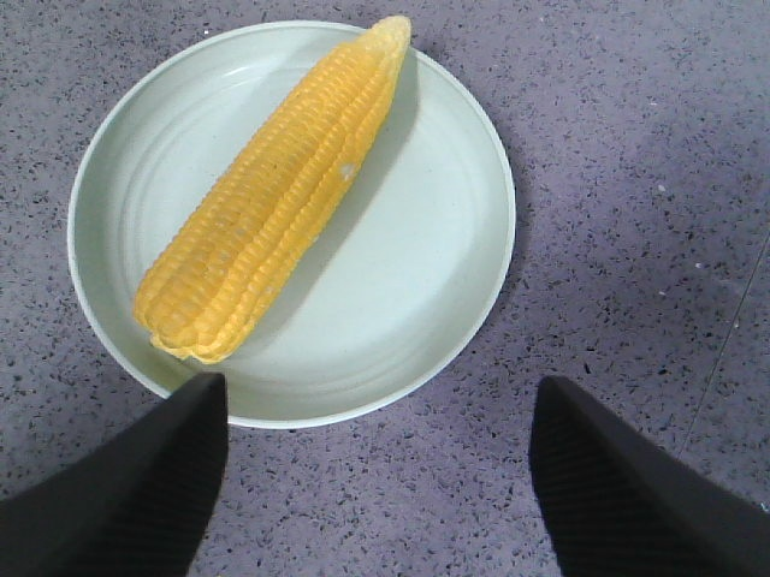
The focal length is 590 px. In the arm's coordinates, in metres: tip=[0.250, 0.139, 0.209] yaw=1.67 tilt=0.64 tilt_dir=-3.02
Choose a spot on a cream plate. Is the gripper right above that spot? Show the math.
Cream plate: at (397, 285)
Where the gripper would land: (382, 425)
Gap right in the picture ≈ 0.006 m
Gap up in the picture ≈ 0.063 m
Picture right, in the arm's axes = (cos(yaw), sin(yaw)) = (cos(1.67), sin(1.67)) = (-0.099, 0.995)
Picture up, in the arm's axes = (-sin(yaw), cos(yaw)) = (-0.995, -0.099)
Move = gap right · picture right + gap up · picture up = 0.006 · (-0.099, 0.995) + 0.063 · (-0.995, -0.099) = (-0.063, 0.000) m
Goal = tip + move = (0.250, 0.139) + (-0.063, 0.000) = (0.187, 0.139) m
Length of the move = √((-0.063)² + 0.000²) = 0.063 m
Lined up (within 0.02 m)? 0.063 ≥ 0.02, so no
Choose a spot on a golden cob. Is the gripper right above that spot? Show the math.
Golden cob: at (205, 295)
Where the gripper would land: (382, 425)
Gap right in the picture ≈ -0.068 m
Gap up in the picture ≈ 0.046 m
Picture right, in the arm's axes = (cos(yaw), sin(yaw)) = (cos(1.67), sin(1.67)) = (-0.099, 0.995)
Picture up, in the arm's axes = (-sin(yaw), cos(yaw)) = (-0.995, -0.099)
Move = gap right · picture right + gap up · picture up = -0.068 · (-0.099, 0.995) + 0.046 · (-0.995, -0.099) = (-0.039, -0.072) m
Goal = tip + move = (0.250, 0.139) + (-0.039, -0.072) = (0.211, 0.067) m
Length of the move = √((-0.039)² + (-0.072)²) = 0.082 m
Lined up (within 0.02 m)? 0.082 ≥ 0.02, so no
